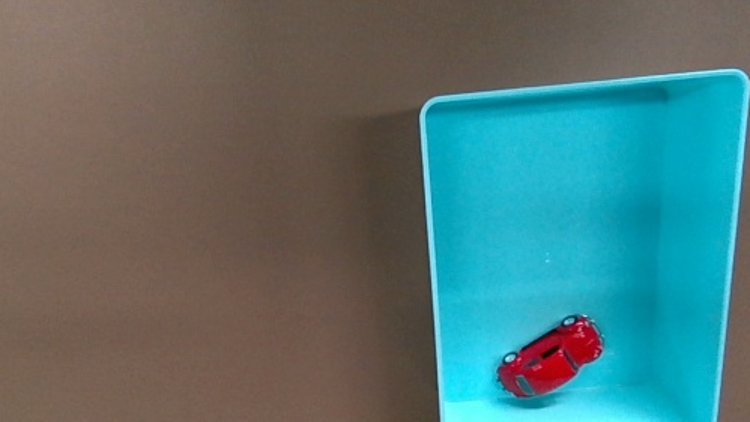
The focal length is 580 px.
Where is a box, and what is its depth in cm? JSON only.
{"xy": [696, 253], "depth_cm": 51.0}
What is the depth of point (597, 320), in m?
0.577
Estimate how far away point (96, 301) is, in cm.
56.5
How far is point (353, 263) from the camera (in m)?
0.557
